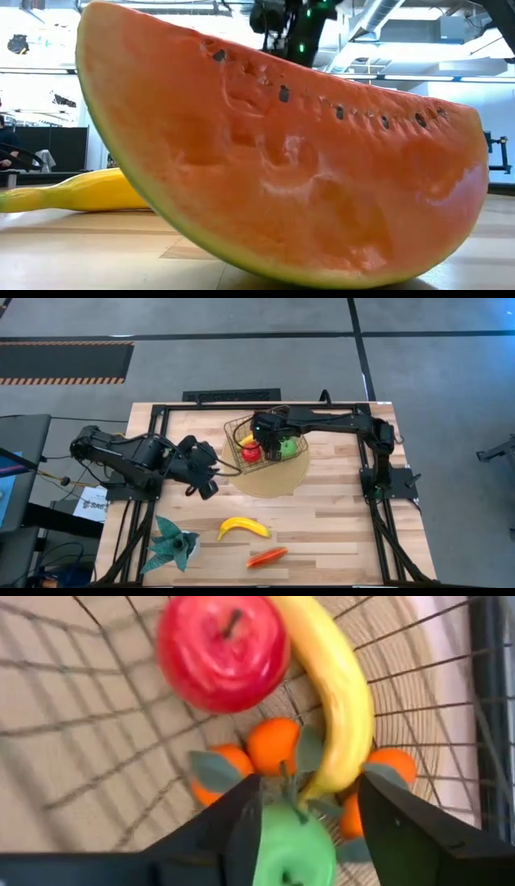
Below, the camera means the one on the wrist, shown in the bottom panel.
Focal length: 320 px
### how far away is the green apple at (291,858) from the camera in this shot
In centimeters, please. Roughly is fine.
19

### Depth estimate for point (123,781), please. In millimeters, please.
231

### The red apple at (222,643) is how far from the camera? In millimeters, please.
167

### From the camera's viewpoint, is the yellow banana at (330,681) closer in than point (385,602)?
yes

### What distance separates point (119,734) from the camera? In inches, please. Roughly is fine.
9

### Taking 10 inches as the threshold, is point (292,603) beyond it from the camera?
no

